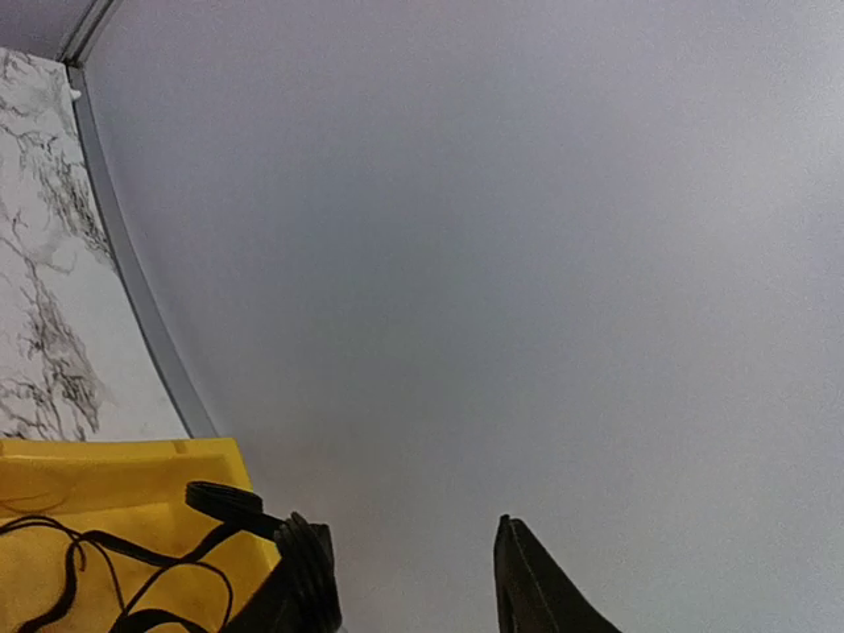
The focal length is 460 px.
Operator: gap between jaw tips and the yellow bin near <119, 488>? A rough figure will do.
Robot: roughly 17cm
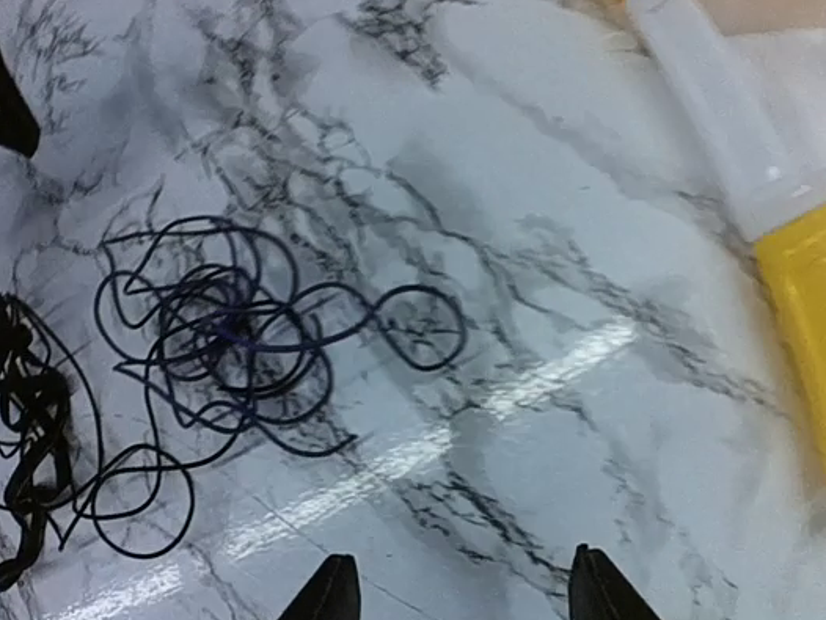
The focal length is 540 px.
Operator: gap between jaw tips and the white plastic bin near <814, 52>? A rough figure will do.
Robot: roughly 30cm
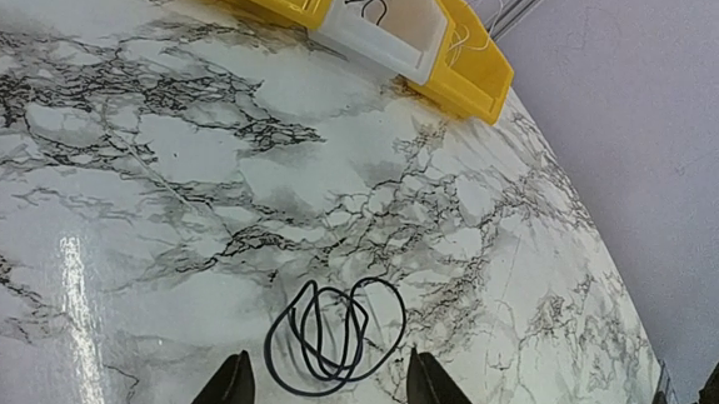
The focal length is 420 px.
Operator: gap between jaw tips and the white plastic bin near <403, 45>? A rough figure will do.
Robot: roughly 31cm
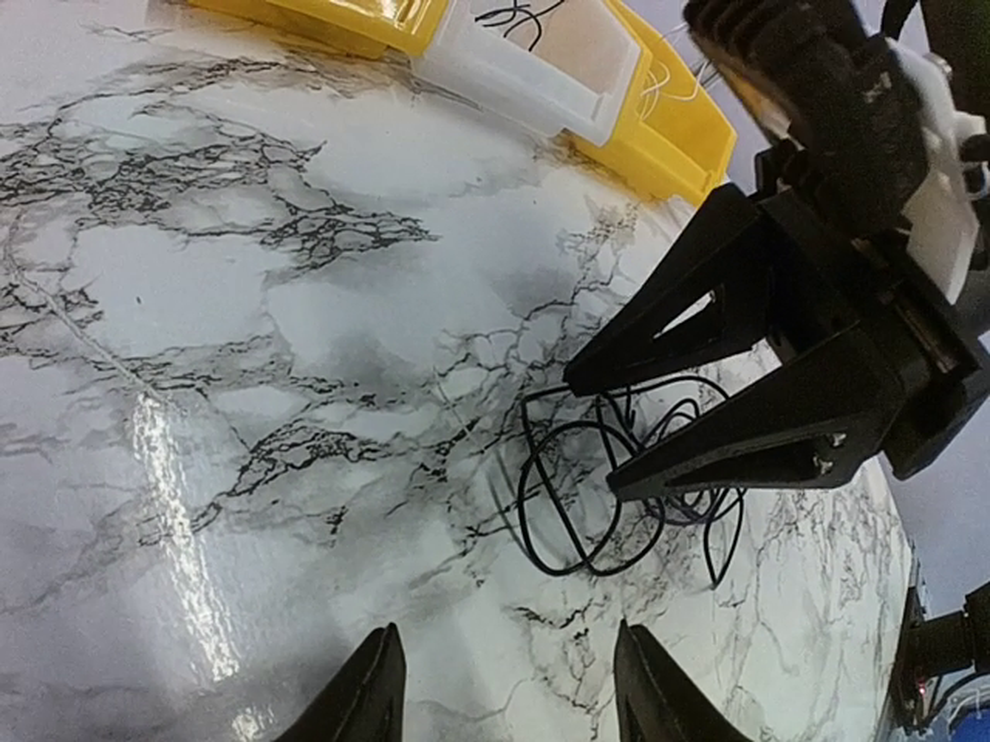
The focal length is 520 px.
Operator: gap between jaw tips and the white plastic bin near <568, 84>? A rough figure will do.
Robot: roughly 26cm
